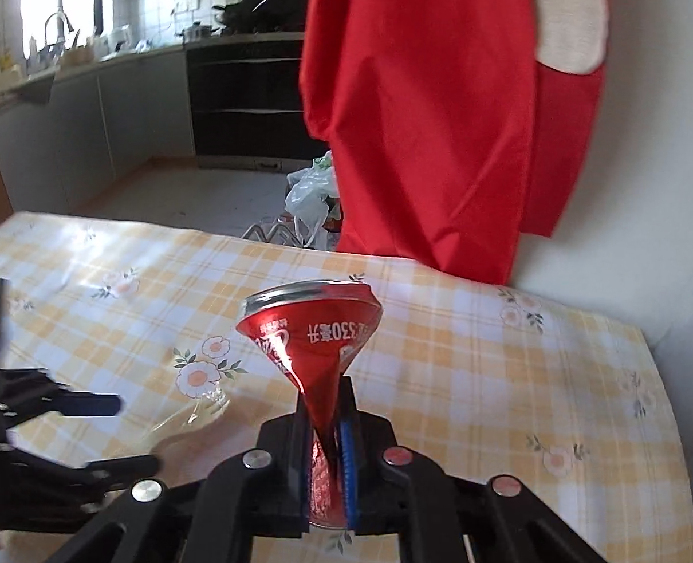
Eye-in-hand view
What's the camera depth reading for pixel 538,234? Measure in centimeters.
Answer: 33.2 centimeters.
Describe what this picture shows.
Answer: A black robotic gripper squeezes a crumpled red drink can above a table with a checked floral cloth, with red fabric hanging behind it and a kitchen in the background.
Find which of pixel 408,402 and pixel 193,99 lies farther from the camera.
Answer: Pixel 193,99.
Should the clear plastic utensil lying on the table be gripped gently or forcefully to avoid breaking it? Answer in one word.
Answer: Gently
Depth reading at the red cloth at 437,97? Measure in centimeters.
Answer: 28.3 centimeters.
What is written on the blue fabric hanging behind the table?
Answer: The large fabric hanging behind the table is red, not blue, and no writing is visible on it.
